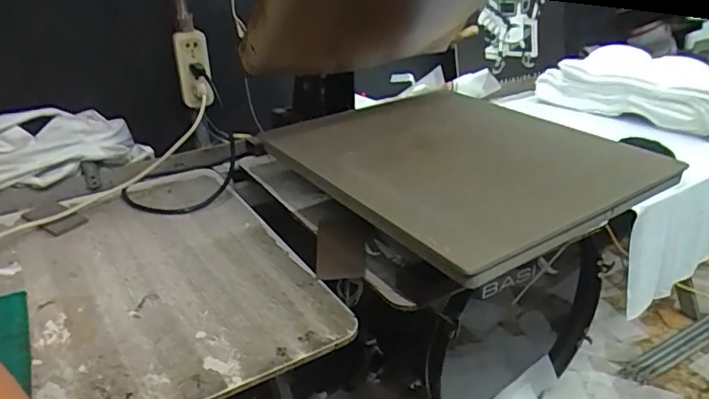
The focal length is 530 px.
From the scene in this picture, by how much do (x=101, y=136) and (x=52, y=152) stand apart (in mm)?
84

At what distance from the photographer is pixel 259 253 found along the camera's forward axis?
743mm

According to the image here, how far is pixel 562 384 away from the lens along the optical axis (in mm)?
1470

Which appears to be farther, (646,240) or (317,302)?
(646,240)

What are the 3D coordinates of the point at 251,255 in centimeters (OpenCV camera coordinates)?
(-14.3, 7.8, 73.6)

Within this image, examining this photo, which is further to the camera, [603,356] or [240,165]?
[603,356]

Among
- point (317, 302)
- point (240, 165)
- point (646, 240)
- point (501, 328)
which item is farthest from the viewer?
point (501, 328)

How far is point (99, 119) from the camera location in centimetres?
100.7

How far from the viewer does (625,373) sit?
152.8 centimetres

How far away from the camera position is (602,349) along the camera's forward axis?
158.8cm

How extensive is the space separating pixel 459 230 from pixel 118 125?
29.54 inches

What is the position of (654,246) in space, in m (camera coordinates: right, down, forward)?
(0.509, 0.080, 0.899)

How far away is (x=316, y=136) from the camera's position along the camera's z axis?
2.526ft

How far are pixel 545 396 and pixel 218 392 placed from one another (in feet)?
3.831

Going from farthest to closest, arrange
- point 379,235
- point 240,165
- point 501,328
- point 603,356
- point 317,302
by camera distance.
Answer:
point 501,328, point 603,356, point 240,165, point 379,235, point 317,302

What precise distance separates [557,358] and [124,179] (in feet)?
3.945

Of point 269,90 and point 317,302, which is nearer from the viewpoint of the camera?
point 317,302

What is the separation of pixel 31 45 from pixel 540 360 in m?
1.428

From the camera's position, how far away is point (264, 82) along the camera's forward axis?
41.43 inches

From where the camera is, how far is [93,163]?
95.7 cm

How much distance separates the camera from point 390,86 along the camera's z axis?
1.274 m

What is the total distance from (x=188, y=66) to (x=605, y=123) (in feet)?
3.024

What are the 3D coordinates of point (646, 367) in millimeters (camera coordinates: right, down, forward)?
(855, 494, 1555)
